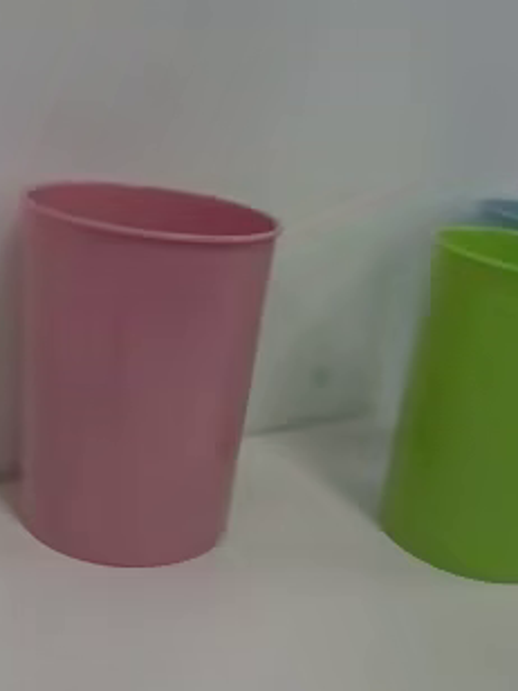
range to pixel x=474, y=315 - 58.0 cm
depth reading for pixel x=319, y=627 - 53.6 cm
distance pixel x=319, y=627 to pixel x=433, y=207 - 44.8 cm
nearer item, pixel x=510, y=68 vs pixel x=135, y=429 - pixel x=135, y=429
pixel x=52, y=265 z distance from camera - 52.8 cm
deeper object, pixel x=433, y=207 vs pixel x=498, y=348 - pixel x=433, y=207
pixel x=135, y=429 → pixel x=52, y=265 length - 10.9 cm
